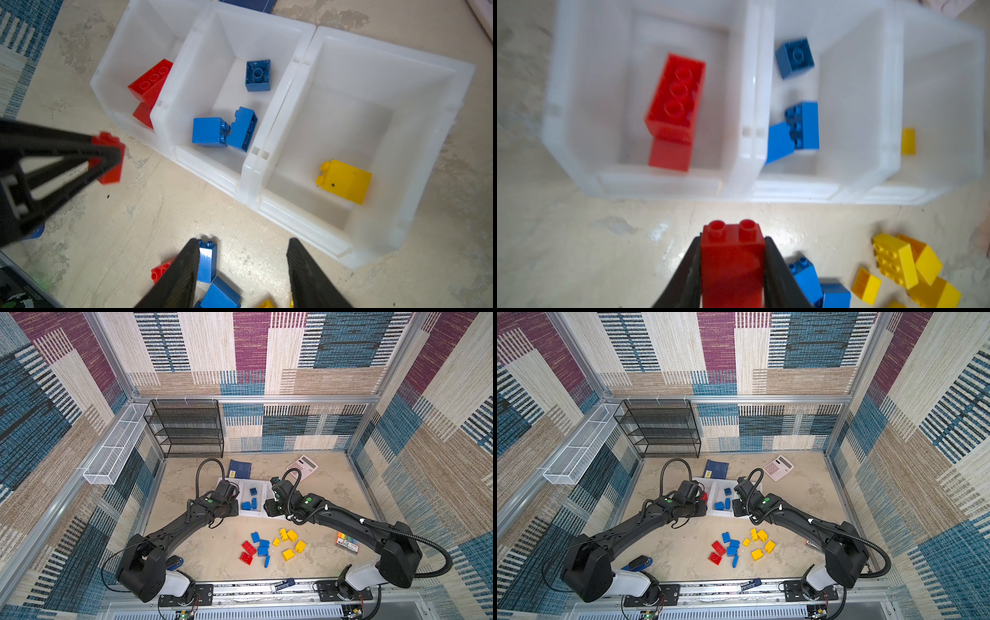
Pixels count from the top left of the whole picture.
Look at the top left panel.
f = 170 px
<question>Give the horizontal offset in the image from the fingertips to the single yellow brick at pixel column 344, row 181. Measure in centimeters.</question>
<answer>Just about 10.5 centimeters to the right.</answer>
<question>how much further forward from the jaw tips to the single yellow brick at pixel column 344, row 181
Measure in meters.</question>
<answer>About 0.084 meters.</answer>
